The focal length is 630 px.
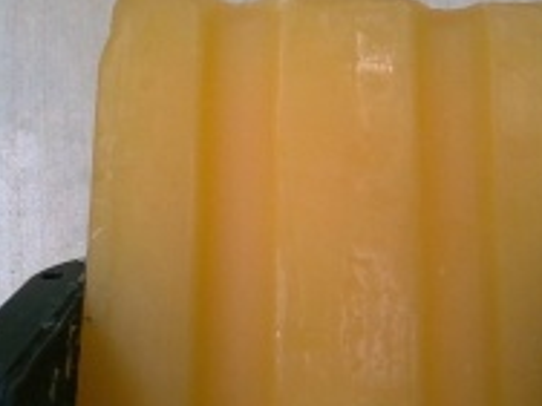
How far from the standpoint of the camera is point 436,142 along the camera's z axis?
0.08 m

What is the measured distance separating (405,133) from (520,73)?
18 millimetres

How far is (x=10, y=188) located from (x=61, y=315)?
0.11m

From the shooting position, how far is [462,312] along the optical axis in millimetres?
78

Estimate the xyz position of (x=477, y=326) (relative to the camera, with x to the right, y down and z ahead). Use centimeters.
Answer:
(2.6, 1.6, 7.8)

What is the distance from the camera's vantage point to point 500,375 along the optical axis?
0.08 metres

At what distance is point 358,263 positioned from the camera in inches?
3.09

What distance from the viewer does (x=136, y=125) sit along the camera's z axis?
0.275 feet

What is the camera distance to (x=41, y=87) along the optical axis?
0.18 metres

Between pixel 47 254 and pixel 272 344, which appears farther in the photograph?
pixel 47 254

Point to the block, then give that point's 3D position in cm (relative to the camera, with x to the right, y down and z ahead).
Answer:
(338, 277), at (0.8, 0.9, 7.8)

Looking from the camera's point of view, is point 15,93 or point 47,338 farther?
point 15,93

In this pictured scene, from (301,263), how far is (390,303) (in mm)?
12

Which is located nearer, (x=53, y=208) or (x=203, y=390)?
(x=203, y=390)

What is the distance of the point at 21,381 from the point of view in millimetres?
65

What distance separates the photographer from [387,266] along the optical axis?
79mm

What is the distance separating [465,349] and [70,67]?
14.6 cm

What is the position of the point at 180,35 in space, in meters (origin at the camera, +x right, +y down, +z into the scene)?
(-0.012, -0.023, 0.087)
